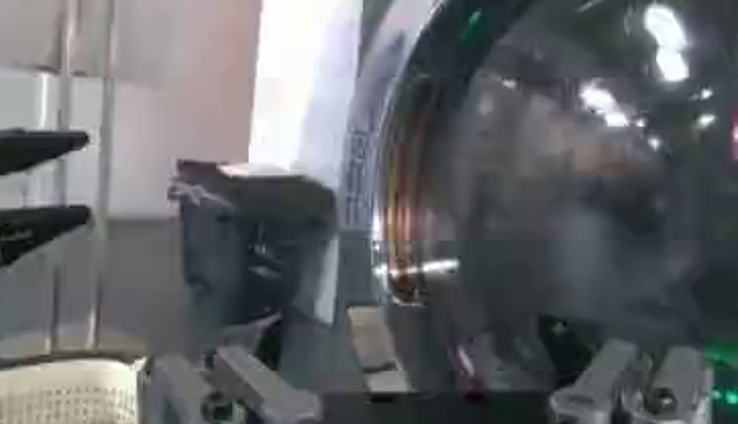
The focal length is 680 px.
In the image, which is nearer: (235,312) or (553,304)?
(553,304)

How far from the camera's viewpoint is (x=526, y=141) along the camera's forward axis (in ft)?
1.77

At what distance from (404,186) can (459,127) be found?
70mm

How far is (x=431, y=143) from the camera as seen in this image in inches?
23.25

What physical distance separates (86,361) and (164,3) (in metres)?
1.02

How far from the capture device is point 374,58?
60.7 cm

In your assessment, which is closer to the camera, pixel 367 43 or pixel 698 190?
pixel 698 190

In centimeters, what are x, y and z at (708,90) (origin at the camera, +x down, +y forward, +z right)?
(-7.9, 43.1, 22.2)

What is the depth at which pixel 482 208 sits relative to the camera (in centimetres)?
57.9

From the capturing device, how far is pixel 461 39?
21.73 inches

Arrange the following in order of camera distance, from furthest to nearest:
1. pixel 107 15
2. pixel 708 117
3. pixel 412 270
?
1. pixel 107 15
2. pixel 412 270
3. pixel 708 117

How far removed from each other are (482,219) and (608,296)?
129 millimetres

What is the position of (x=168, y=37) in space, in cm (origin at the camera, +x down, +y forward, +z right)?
(-45.2, 173.8, -52.0)

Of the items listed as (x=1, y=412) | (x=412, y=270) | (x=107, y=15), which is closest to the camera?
(x=412, y=270)

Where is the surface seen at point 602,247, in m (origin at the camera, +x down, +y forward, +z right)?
(0.026, 0.498, 0.173)

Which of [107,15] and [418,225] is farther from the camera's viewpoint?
[107,15]

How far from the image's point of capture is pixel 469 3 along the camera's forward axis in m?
0.53

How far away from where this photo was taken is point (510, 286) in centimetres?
56.0

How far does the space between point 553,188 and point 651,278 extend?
3.99 inches

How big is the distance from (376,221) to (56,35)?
1.22 meters

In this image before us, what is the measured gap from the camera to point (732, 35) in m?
0.41

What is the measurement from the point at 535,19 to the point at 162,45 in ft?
4.65

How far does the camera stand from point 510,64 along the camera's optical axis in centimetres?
54.0
